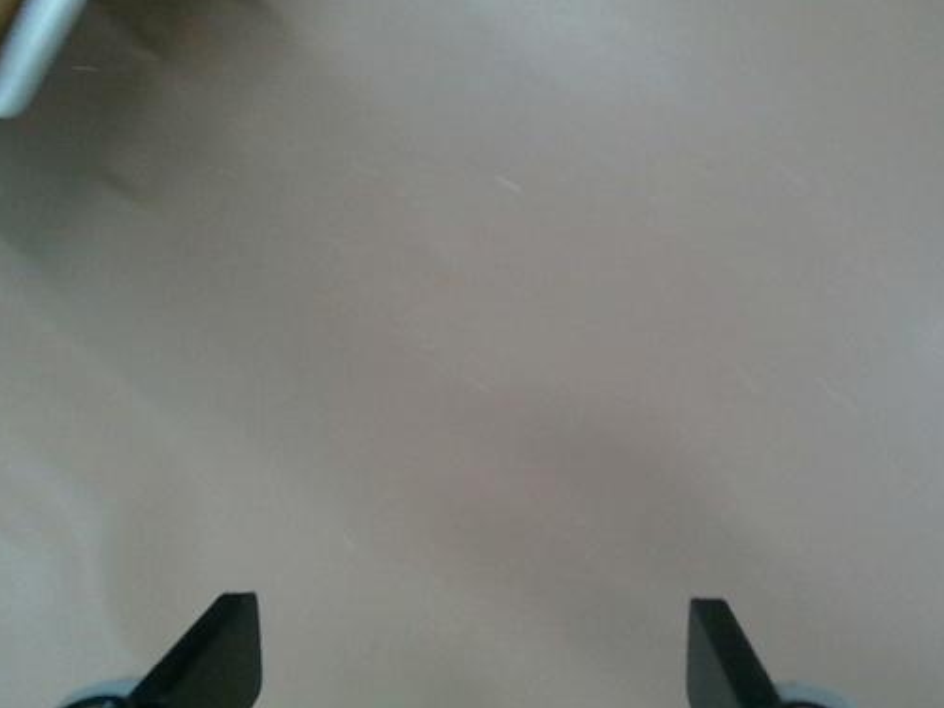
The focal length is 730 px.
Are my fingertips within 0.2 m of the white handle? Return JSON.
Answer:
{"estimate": false}
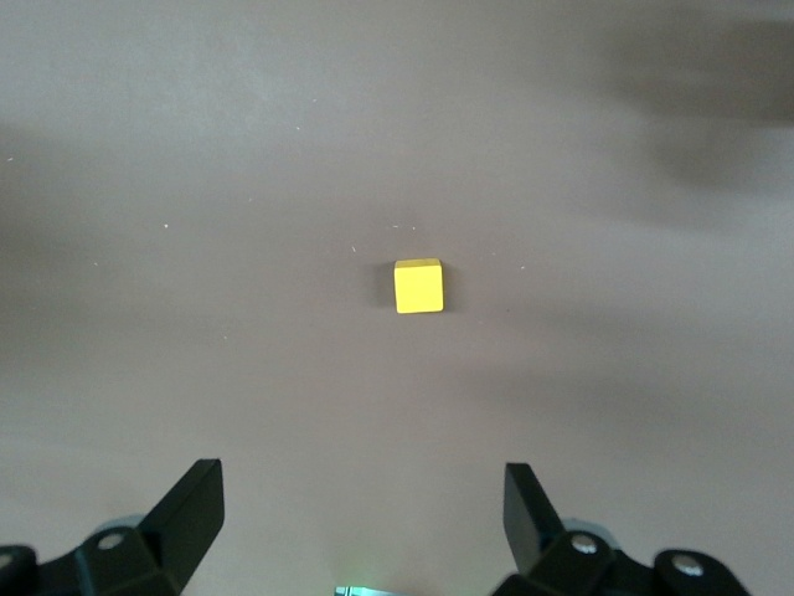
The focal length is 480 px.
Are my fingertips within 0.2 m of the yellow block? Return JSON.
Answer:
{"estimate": false}
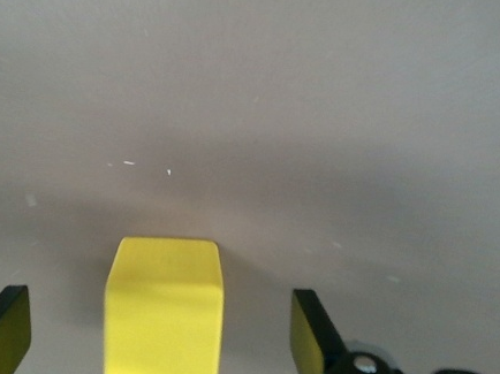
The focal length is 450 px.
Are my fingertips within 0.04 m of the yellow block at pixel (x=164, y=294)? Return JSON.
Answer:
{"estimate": true}
